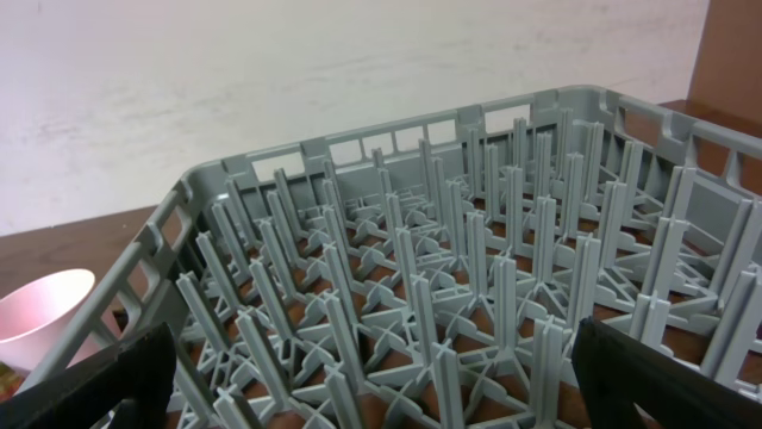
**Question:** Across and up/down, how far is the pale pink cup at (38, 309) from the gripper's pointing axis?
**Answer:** left: 27.6 cm; down: 12.9 cm

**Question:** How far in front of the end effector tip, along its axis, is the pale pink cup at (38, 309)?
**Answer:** ~17.6 cm

